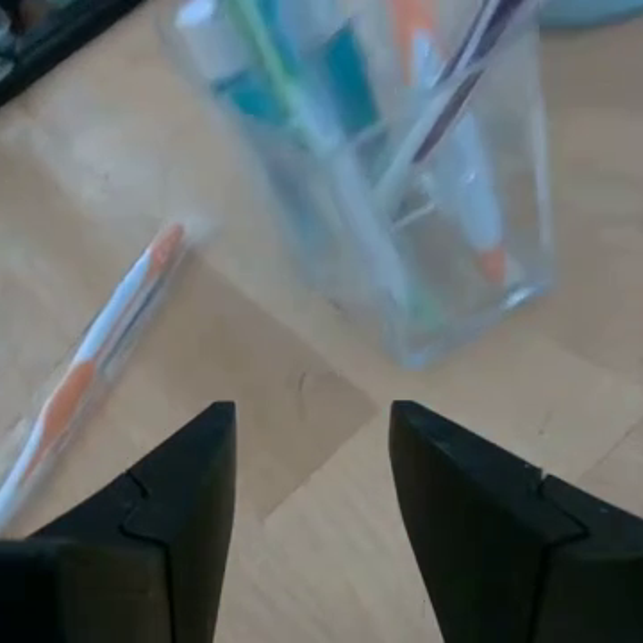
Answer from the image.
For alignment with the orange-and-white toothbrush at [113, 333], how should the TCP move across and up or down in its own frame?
7.0cm left; 3.1cm down
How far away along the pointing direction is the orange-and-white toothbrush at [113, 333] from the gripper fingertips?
12.6cm
